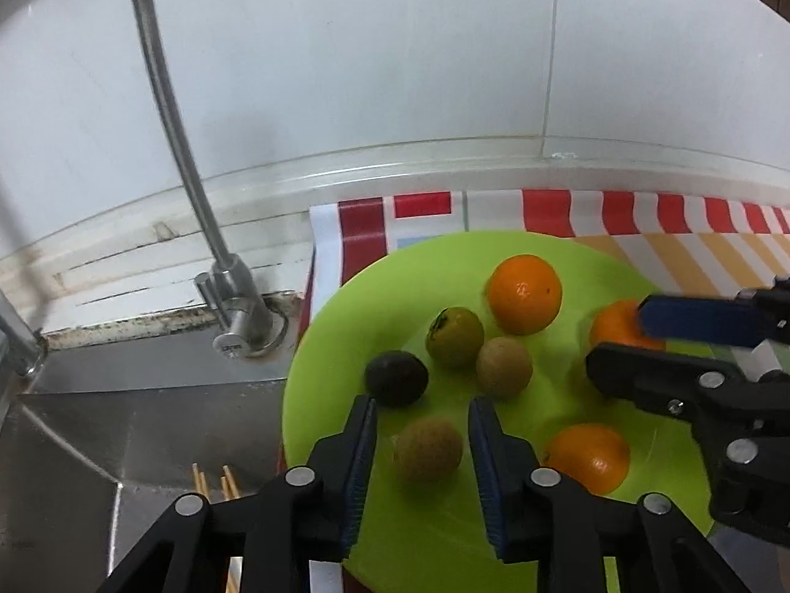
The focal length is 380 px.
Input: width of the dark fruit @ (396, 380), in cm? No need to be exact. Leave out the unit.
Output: 3
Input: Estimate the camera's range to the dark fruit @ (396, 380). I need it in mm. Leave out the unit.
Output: 156
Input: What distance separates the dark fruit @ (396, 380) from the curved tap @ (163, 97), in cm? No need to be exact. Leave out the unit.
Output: 16
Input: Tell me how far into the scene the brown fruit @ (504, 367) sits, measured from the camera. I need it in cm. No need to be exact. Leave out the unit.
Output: 16
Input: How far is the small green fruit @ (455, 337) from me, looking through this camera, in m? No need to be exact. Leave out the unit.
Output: 0.17
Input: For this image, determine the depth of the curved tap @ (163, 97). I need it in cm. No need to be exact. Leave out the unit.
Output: 11
